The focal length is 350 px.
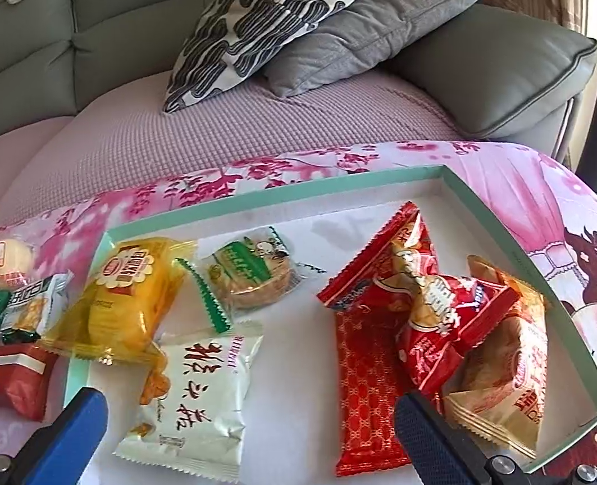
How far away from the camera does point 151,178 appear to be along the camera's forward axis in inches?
14.52

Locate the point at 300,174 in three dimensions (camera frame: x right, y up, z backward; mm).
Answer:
(3, 63, -318)

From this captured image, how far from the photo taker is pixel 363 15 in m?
0.418

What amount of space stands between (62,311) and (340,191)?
0.233m

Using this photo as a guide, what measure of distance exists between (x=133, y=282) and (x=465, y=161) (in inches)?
13.01

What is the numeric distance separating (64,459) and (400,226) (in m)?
0.179

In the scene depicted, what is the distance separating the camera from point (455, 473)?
6.4 centimetres

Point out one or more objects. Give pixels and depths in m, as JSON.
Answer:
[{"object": "tan packet", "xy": [506, 371], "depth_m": 0.130}, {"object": "grey pillow", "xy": [382, 22], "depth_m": 0.415}]

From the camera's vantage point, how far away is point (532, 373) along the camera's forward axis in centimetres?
12.6

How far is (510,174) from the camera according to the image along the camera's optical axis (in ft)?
1.043

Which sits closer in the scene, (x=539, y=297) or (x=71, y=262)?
(x=539, y=297)

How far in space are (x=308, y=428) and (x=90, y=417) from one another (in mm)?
111

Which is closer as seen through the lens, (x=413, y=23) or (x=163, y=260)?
(x=163, y=260)

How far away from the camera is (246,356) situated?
17.3cm

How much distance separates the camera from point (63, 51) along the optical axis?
0.710 m

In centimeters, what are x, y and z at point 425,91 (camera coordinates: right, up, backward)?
(20.1, 23.5, -47.4)

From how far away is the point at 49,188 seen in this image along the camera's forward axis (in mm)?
380

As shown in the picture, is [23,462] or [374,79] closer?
[23,462]
